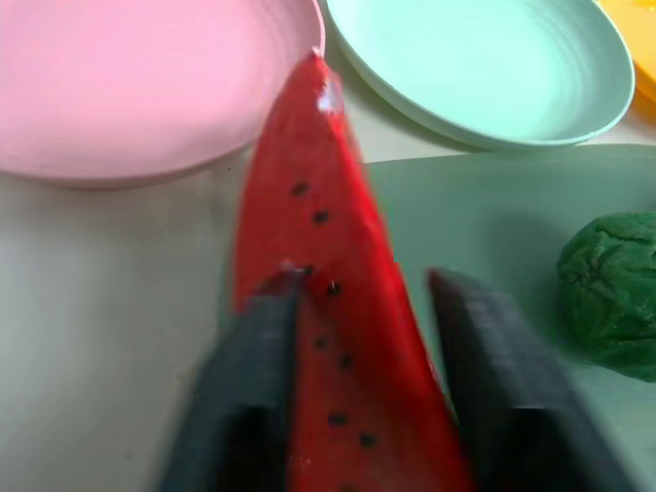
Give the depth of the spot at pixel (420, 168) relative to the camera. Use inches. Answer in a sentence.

From the viewpoint of this photo, the spot at pixel (420, 168) is 8.2 inches away.

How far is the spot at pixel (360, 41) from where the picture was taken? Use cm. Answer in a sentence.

The camera sees the spot at pixel (360, 41) at a depth of 24.4 centimeters.

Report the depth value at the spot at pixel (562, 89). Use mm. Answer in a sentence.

The estimated depth of the spot at pixel (562, 89) from the camera is 265 millimeters.

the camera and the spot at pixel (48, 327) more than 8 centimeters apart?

yes

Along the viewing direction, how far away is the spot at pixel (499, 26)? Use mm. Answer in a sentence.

The depth of the spot at pixel (499, 26) is 293 millimeters.

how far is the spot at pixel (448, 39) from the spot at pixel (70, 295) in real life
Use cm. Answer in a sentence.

distance from the spot at pixel (70, 295) to the spot at pixel (448, 39) is roughly 26.9 centimeters

